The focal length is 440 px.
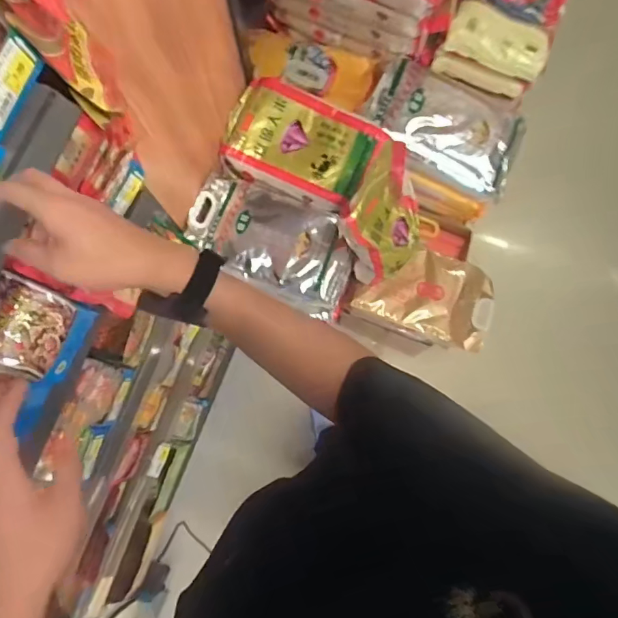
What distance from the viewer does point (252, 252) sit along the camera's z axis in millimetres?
1139

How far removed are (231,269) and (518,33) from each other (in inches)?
39.57

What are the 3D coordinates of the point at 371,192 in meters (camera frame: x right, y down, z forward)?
(0.140, -0.263, 0.993)

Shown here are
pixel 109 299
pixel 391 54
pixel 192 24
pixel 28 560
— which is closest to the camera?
pixel 28 560

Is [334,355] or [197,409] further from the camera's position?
[197,409]

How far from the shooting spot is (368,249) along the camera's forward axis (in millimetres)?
1089

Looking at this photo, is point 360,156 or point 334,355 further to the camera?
point 360,156

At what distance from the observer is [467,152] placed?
1263 millimetres

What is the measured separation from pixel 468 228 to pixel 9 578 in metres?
1.40

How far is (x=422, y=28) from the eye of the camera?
1197mm

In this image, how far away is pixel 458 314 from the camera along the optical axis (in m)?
1.28

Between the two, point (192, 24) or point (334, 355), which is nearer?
point (334, 355)

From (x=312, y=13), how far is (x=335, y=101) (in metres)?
0.27

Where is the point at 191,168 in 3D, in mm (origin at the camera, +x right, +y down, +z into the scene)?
(-290, -347, 1088)

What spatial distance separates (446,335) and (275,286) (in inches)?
20.24

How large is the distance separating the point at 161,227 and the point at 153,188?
0.10m

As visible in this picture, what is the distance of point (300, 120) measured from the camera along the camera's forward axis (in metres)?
1.17

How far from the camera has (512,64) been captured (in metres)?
1.23

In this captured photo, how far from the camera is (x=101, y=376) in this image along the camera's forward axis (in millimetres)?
780

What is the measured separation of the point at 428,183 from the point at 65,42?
1.09 meters

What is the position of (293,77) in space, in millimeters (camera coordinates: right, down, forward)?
(-48, -732, 1394)

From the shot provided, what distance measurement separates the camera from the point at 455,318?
129.2cm

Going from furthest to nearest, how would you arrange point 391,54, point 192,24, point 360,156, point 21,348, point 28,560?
point 391,54, point 360,156, point 192,24, point 21,348, point 28,560
